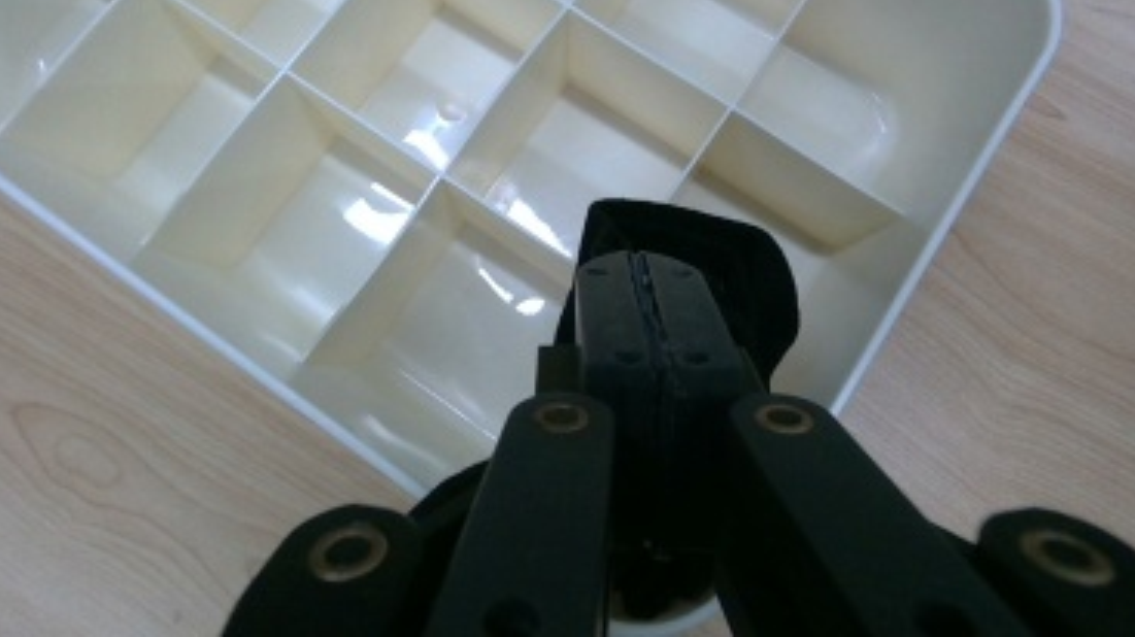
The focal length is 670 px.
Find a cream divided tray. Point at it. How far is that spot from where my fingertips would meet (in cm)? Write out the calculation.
Where the fingertips would meet: pixel (629, 317), depth ≈ 11.2 cm
Cream divided tray: pixel (988, 128), depth ≈ 16.6 cm
Forward = object depth - fingertip depth = 16.6 - 11.2 = 5.4 cm
Right of the fingertips ≈ 9.3 cm
Down from the fingertips ≈ -4.3 cm
Distance = √(forward² + right² + down²) = √(5.4² + 9.3² + (-4.3)²) = 11.6 cm
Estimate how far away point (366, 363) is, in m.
0.220
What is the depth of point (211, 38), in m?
0.226
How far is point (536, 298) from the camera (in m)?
0.227
